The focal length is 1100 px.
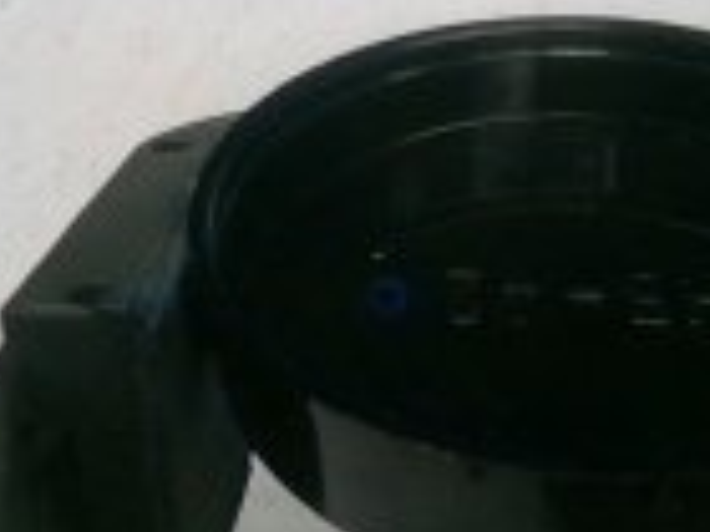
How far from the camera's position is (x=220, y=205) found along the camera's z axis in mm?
83

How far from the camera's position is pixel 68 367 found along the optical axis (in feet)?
0.241

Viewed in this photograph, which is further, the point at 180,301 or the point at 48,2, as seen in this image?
the point at 48,2

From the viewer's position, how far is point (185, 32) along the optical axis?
0.205 m

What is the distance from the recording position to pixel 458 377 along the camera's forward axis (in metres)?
0.081

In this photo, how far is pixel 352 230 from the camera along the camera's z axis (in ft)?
0.288

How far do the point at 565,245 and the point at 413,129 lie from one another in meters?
0.015

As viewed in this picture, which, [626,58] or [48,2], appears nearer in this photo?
[626,58]

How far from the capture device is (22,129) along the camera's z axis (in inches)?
7.99

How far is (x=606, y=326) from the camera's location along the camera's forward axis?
81mm

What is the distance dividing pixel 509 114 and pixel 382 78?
0.035 ft

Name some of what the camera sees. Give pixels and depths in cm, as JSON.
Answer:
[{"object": "black cap", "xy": [585, 311], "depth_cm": 8.2}]

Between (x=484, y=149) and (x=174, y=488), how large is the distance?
1.40 inches

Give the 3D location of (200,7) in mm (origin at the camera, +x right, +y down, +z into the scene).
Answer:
(-27, -47, 208)

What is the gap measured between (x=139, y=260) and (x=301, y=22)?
129 mm

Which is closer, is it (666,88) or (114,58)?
(666,88)

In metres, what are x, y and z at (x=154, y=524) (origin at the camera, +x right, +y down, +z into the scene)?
(-0.013, 0.017, 0.075)

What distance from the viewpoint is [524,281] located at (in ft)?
0.276
